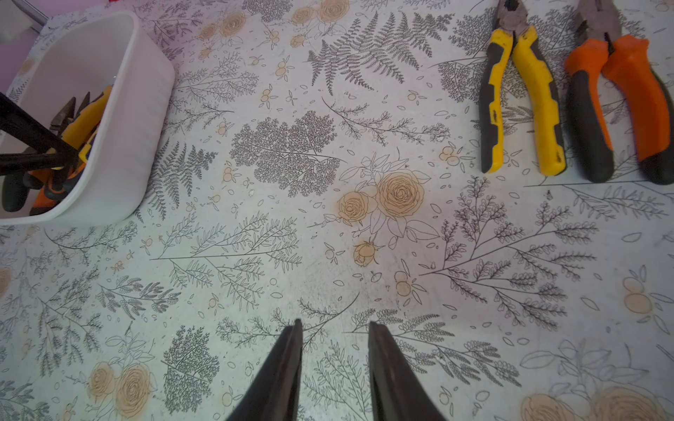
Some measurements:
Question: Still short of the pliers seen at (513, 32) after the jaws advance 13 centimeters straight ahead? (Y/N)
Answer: Y.

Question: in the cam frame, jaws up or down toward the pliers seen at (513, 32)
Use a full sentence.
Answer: In the gripper's camera frame, the direction toward the pliers seen at (513, 32) is up.

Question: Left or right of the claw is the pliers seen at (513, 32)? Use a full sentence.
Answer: The lateral correction needed for the pliers seen at (513, 32) is to the right.

